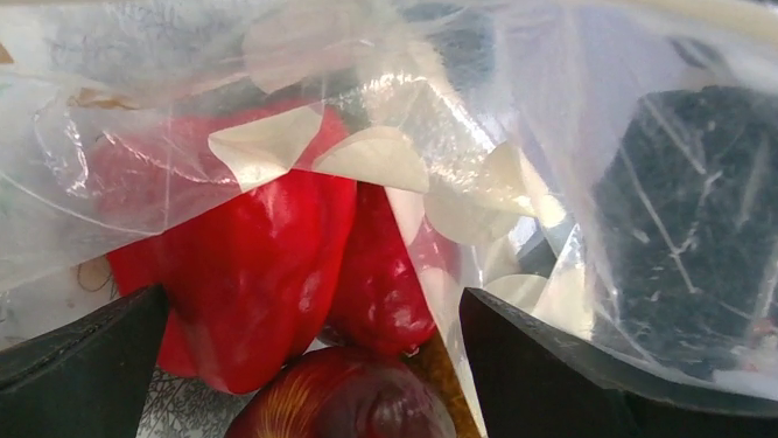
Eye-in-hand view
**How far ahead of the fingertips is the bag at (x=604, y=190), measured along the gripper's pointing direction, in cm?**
6.6

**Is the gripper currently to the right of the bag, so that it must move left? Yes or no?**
no

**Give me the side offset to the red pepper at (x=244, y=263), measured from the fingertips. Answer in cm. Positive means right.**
-1.7

